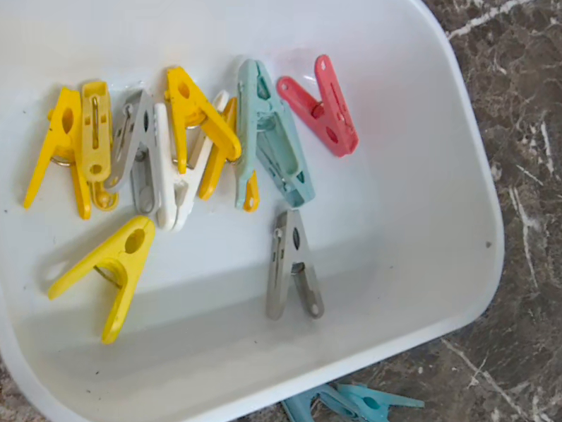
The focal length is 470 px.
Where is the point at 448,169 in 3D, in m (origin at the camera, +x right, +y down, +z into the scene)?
(0.082, -0.017, 0.287)

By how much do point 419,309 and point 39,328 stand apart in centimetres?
18.4

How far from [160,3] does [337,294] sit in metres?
0.168

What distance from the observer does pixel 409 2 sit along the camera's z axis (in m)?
0.275

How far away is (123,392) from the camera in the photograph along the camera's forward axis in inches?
7.53

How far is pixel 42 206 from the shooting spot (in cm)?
19.7

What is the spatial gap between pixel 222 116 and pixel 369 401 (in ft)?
0.542

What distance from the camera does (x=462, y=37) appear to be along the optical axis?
42.0cm

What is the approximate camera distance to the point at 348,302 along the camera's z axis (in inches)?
11.13

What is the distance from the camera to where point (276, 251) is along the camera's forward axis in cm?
26.0

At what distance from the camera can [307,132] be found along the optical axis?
11.93 inches

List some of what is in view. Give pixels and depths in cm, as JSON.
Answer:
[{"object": "white rounded plastic storage box", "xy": [426, 273], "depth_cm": 28.6}]

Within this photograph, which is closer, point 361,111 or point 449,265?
point 449,265

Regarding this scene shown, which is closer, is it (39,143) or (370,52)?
(39,143)

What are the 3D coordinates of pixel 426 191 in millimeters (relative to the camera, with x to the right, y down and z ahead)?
(74, -7, 296)

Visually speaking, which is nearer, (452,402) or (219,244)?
(219,244)

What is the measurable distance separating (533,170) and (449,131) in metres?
0.176

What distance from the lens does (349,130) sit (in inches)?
11.82
